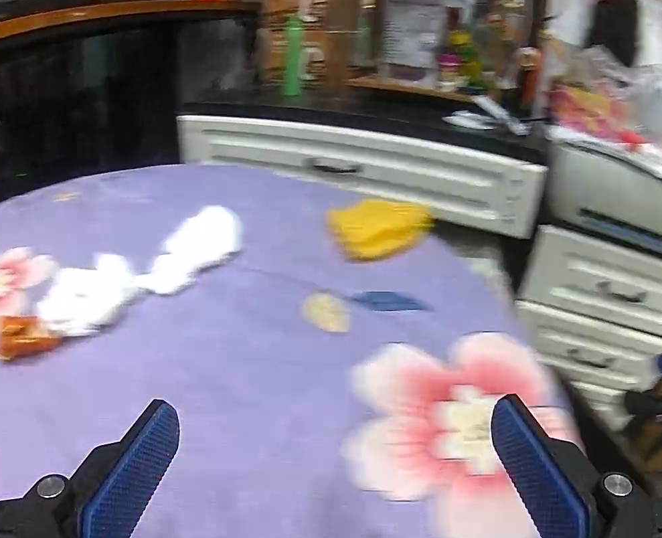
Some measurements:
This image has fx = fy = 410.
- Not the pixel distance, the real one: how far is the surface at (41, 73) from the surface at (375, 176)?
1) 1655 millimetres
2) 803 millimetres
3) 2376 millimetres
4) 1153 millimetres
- 1
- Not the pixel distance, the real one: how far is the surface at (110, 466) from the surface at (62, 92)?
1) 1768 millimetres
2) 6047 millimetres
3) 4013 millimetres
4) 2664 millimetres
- 1
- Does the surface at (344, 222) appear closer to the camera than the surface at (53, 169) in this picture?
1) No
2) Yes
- 2
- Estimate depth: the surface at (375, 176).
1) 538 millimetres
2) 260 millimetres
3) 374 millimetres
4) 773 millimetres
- 4
